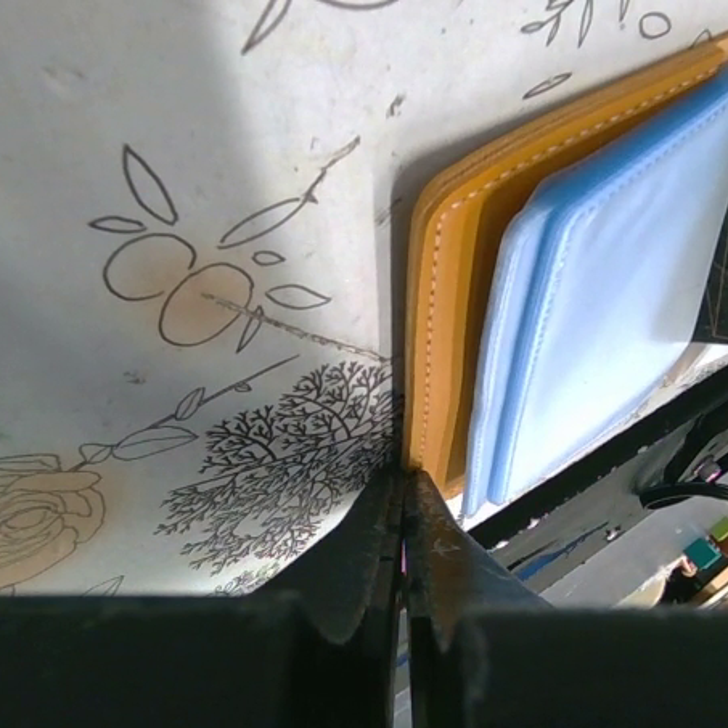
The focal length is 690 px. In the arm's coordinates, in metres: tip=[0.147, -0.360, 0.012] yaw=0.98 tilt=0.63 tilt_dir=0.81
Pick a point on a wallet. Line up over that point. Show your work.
Wallet: pixel (470, 201)
Where the gripper would land: (395, 474)
Gap right in the image ≈ 0.011 m
Gap up in the image ≈ 0.072 m
Image right, in the arm's axes = (cos(yaw), sin(yaw)) = (cos(0.98), sin(0.98)) = (0.557, 0.830)
Image up, in the arm's axes = (-sin(yaw), cos(yaw)) = (-0.830, 0.557)
Move = gap right × image right + gap up × image up = 0.011 × (0.557, 0.830) + 0.072 × (-0.830, 0.557) = (-0.054, 0.049) m
Goal = tip + move = (0.147, -0.360) + (-0.054, 0.049) = (0.093, -0.311) m
Distance to move = √((-0.054)² + 0.049²) = 0.073 m
Lined up to begin with (within 0.02 m)? 0.073 ≥ 0.02, so no
